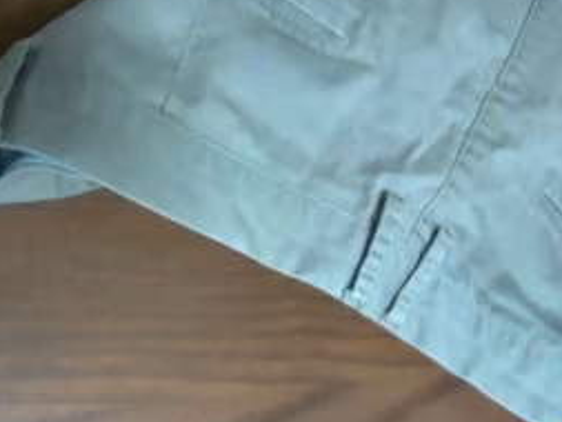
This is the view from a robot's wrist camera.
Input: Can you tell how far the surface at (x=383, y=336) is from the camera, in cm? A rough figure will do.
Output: Looks like 36 cm.
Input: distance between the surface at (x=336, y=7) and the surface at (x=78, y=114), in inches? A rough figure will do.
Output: 5 in or so.
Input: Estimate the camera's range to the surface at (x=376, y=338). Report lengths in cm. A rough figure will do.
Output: That's 35 cm.
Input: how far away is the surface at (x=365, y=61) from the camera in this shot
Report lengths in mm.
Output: 356 mm, roughly.
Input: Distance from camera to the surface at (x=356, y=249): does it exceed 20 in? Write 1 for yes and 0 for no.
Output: 0
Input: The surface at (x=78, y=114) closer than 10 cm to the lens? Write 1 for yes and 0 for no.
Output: 0
